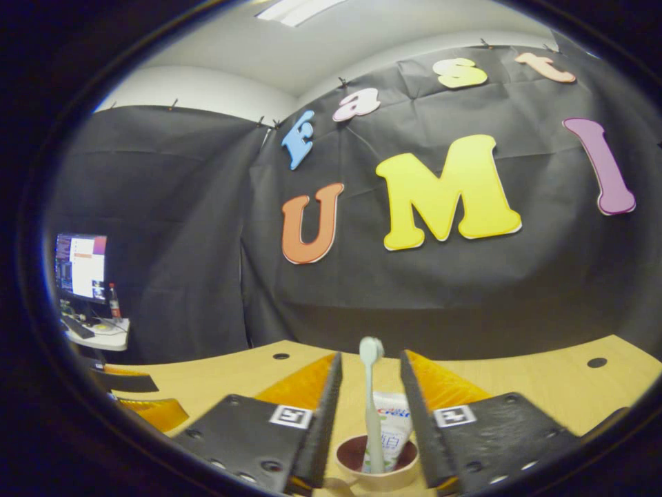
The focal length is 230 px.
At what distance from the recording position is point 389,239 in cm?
63.8

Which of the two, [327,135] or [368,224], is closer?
[368,224]

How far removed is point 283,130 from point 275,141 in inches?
3.93

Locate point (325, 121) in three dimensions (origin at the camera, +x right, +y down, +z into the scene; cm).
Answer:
(-6.2, -75.8, 99.4)

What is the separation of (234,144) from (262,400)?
63.10 inches

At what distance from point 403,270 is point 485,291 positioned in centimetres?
23.3

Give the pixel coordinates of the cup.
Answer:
(389, 480)

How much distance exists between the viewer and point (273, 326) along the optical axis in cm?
91.0

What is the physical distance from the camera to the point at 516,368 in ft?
1.015

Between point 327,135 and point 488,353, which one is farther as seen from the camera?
point 327,135

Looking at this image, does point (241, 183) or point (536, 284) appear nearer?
point (536, 284)

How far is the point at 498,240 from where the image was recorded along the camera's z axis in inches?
16.56

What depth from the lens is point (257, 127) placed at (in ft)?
4.522

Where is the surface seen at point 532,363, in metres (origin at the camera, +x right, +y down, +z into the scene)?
(0.469, 0.323, 0.294)

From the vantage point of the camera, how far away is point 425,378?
9.0 centimetres

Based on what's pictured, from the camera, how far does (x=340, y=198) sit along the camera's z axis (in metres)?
0.811

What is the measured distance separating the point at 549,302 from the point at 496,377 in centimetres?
24.1

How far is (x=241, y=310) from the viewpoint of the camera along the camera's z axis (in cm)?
109.6

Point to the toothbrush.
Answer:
(369, 400)
